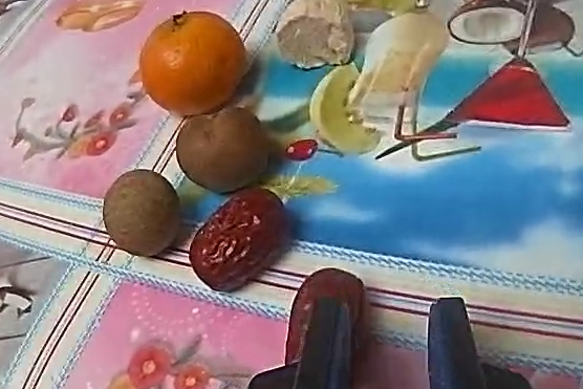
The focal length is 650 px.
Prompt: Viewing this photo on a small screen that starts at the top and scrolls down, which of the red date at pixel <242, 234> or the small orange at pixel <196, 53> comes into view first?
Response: The small orange

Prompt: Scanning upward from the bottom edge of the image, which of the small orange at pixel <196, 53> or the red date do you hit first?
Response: The red date

